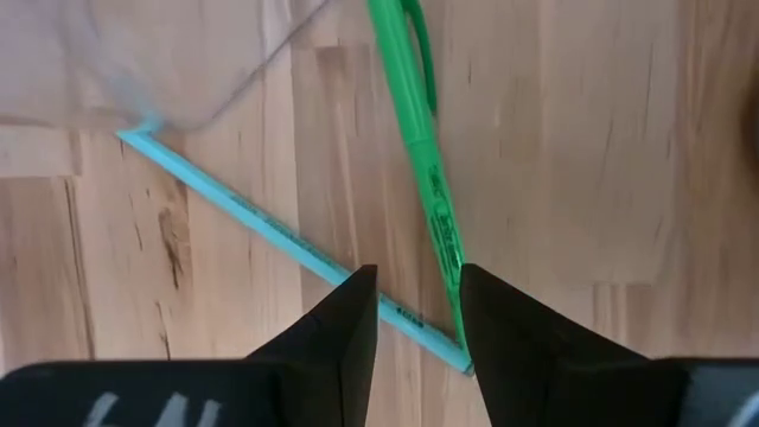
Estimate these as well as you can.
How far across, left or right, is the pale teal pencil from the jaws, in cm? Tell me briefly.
Best guess: 5.9 centimetres left.

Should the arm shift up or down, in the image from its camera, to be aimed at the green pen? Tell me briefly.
Shift up, then it points at the green pen.

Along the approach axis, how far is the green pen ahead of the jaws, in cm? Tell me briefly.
Approximately 4.1 centimetres.

